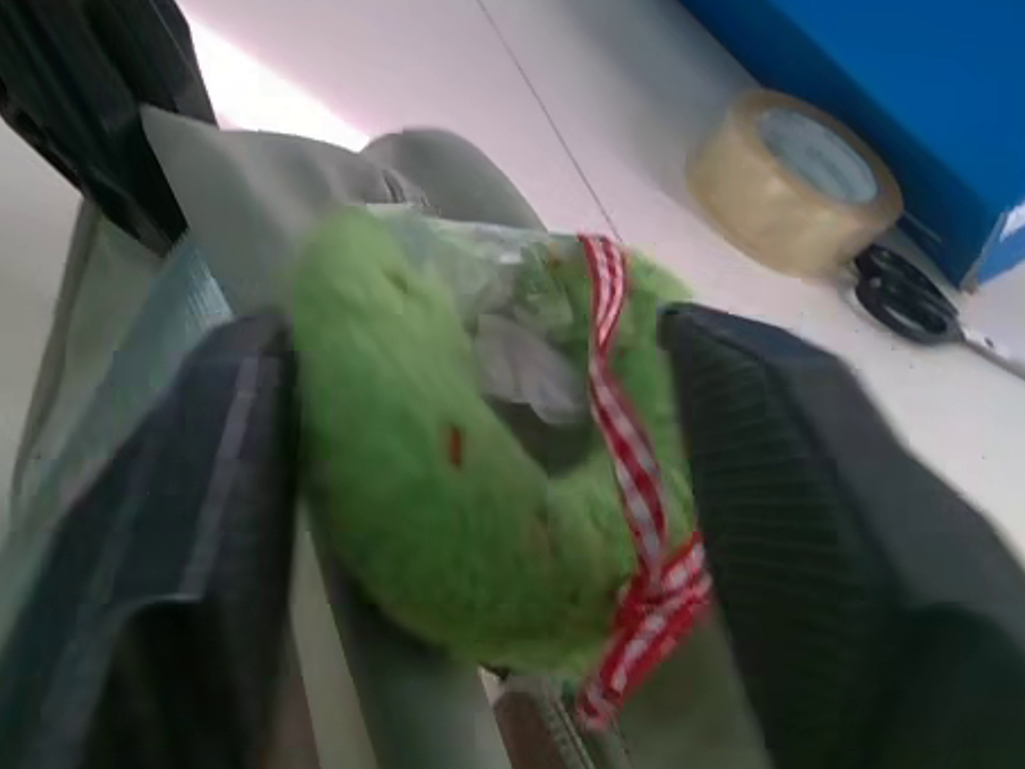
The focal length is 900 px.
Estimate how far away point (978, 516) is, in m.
0.064
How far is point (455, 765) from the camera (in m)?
0.089
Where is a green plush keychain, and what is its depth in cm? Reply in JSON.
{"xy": [455, 458], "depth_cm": 8.8}
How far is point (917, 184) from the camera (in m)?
0.473
